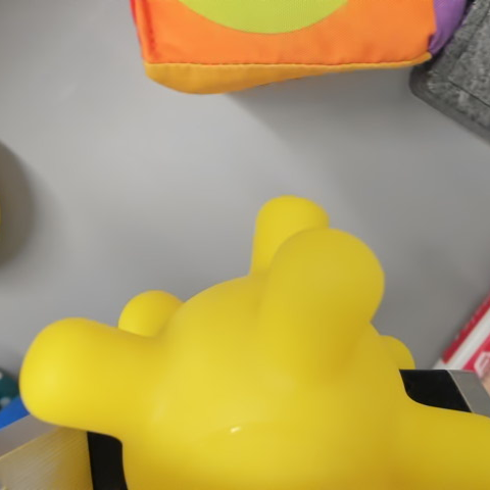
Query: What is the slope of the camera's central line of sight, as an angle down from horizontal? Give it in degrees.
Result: 74
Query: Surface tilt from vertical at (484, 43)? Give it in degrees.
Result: 86
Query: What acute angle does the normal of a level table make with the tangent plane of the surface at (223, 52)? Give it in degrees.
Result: 71
